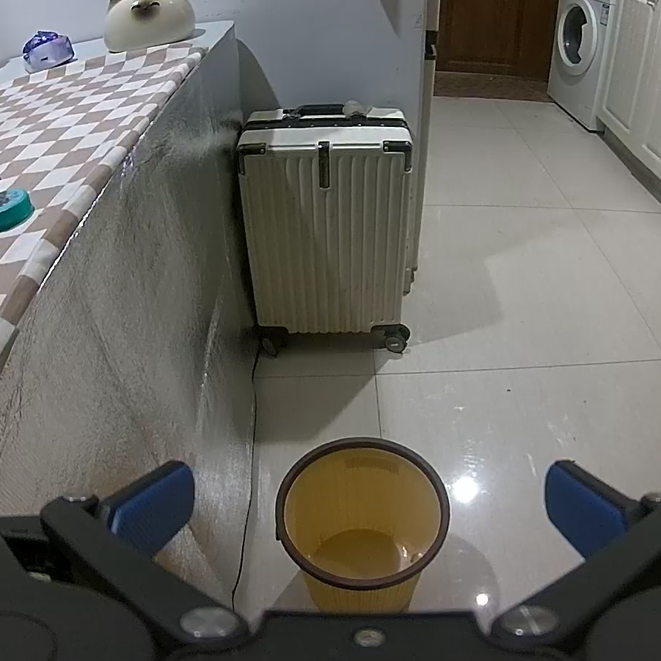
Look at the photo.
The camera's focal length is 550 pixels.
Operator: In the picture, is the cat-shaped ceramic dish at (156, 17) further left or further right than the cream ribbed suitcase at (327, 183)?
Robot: left
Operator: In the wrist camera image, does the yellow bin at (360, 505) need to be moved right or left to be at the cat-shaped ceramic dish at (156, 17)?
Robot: left
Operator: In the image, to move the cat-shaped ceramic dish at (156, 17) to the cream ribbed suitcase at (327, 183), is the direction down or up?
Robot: down
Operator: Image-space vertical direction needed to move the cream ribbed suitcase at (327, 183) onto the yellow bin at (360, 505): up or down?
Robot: down
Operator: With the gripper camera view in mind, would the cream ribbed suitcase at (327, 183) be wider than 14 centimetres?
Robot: yes
